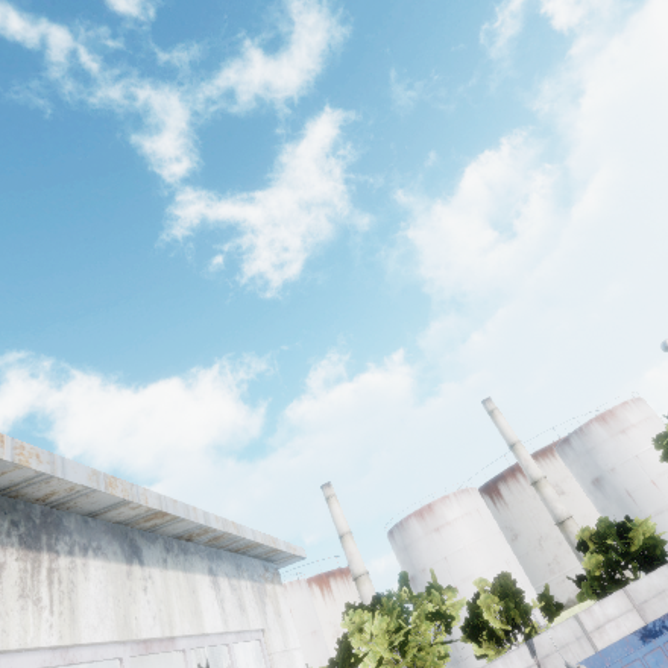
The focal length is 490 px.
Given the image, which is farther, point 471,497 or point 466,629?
point 471,497

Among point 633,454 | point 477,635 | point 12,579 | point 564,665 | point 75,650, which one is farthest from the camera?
point 633,454

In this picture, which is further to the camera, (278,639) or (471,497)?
(471,497)

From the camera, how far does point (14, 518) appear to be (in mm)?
3800

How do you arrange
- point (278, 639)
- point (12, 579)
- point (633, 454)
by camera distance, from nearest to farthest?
point (12, 579) < point (278, 639) < point (633, 454)

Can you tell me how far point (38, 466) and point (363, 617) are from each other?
1332 inches

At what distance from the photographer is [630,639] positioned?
24.8m

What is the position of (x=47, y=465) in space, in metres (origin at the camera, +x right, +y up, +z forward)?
(-2.08, -0.92, 3.72)

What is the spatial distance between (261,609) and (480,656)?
1112 inches

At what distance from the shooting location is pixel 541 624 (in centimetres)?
2707

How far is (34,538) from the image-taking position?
3909 mm

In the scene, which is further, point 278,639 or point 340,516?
point 340,516

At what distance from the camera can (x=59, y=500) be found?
4.14 m

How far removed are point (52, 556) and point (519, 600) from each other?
35664mm

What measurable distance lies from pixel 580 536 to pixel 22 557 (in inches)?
1437

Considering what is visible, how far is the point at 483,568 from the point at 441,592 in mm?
25453

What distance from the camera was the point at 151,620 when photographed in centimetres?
490

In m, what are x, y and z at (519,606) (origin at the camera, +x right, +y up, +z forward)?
(11.43, -16.31, 31.40)

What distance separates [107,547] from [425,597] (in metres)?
34.6

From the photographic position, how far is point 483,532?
59.1 m

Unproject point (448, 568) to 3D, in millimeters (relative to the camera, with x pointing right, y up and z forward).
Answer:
(12935, -25608, 57113)

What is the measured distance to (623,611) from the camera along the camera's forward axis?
2765 cm

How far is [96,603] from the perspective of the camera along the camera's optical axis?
428 centimetres
